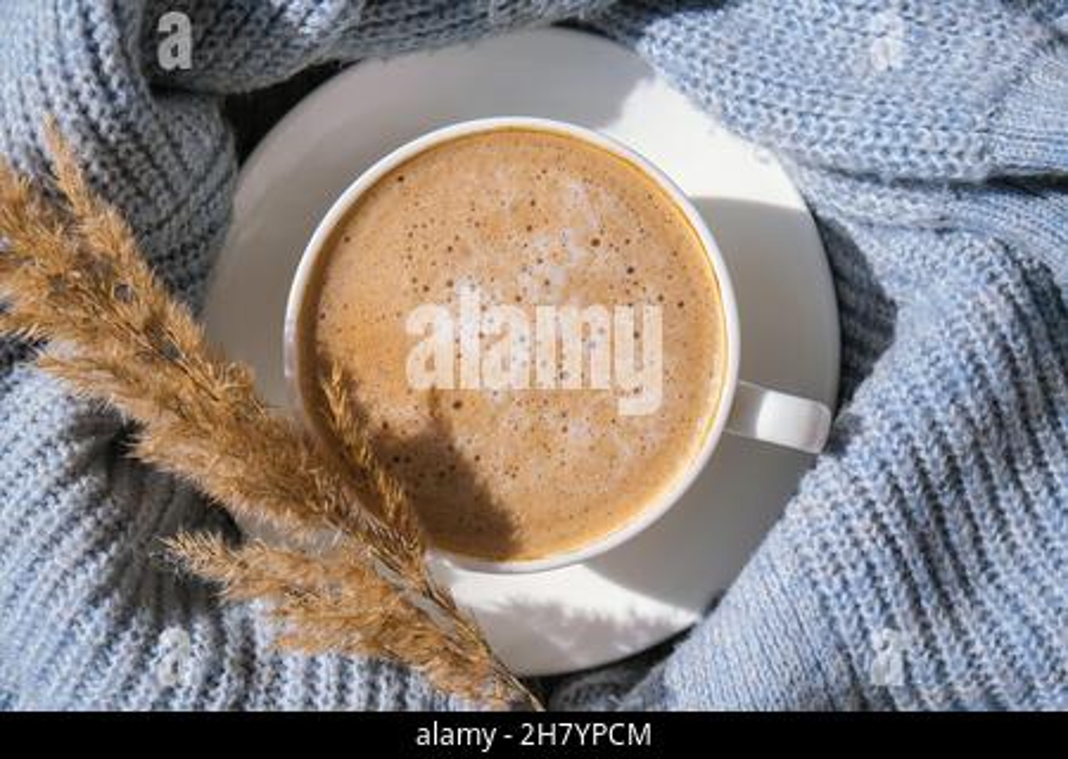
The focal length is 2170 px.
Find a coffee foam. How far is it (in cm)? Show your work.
Position in the image: (525, 264)
Endpoints: (463, 141), (577, 544)
Apparent size = √((577 - 463)² + (544 - 141)²) = 419 px
Physical size ≈ 9.4 cm
Depth = focal length × physical size / apparent size = 2170 × 9.4 / 419 = 48.7 cm
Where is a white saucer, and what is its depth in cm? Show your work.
Position in the image: (736, 219)
Endpoints: (371, 62), (751, 551)
Apparent size = √((751 - 371)² + (551 - 62)²) = 619 px
Physical size ≈ 14.8 cm
Depth = focal length × physical size / apparent size = 2170 × 14.8 / 619 = 51.9 cm
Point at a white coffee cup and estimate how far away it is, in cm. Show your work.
Position in the image: (732, 397)
Endpoints: (338, 202), (817, 449)
Apparent size = √((817 - 338)² + (449 - 202)²) = 539 px
Physical size ≈ 11.9 cm
Depth = focal length × physical size / apparent size = 2170 × 11.9 / 539 = 47.9 cm
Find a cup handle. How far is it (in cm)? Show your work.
Position in the image: (779, 418)
Endpoints: (732, 406), (829, 430)
Apparent size = √((829 - 732)² + (430 - 406)²) = 100 px
Physical size ≈ 2.2 cm
Depth = focal length × physical size / apparent size = 2170 × 2.2 / 100 = 47.7 cm
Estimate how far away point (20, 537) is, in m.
0.496
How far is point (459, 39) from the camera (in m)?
0.509
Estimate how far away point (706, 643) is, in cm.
51.0
